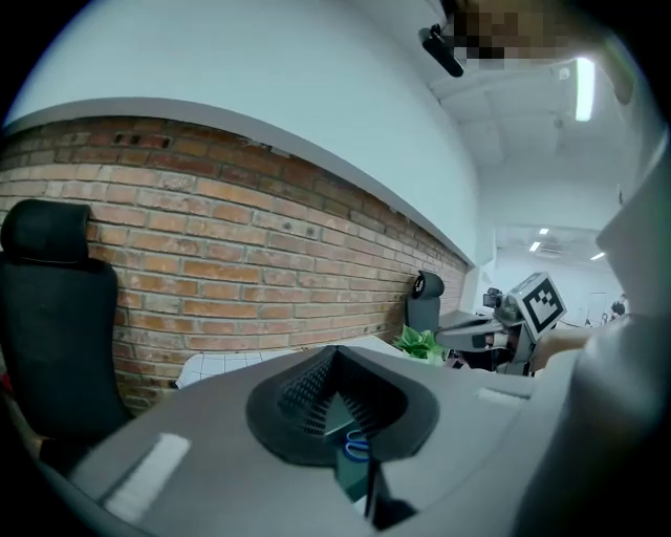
The camera sees the spot at pixel column 353, row 340 at a depth of 722 millimetres.
The depth of the spot at pixel column 334, row 200 is 591 millimetres.
By my estimate, the spot at pixel column 219, row 191 is 373 millimetres from the camera.
Of the spot at pixel column 439, row 249 and the spot at pixel column 271, row 248, the one with the larger depth is the spot at pixel column 439, row 249.
Looking at the spot at pixel column 477, row 297 and the spot at pixel column 190, row 246, the camera sits closer to the spot at pixel column 190, row 246.
